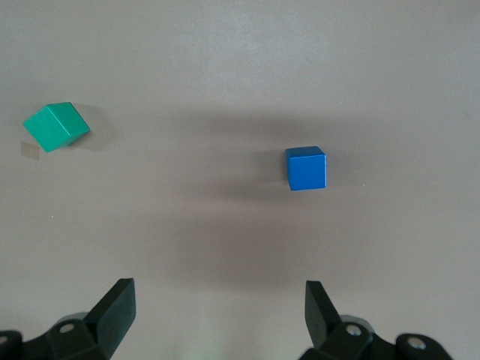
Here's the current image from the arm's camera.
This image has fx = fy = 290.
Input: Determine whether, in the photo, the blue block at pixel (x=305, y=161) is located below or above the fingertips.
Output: Above
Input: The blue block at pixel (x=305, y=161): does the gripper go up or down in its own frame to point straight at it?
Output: Up
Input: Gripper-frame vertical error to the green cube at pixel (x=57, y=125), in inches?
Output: 4.2 in up
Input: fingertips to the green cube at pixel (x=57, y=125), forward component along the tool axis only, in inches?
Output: 9.4 in
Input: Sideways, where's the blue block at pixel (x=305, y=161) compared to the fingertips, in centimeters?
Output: 9.9 cm right
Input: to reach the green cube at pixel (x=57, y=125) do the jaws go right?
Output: No
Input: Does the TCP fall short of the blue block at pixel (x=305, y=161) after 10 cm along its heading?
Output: Yes
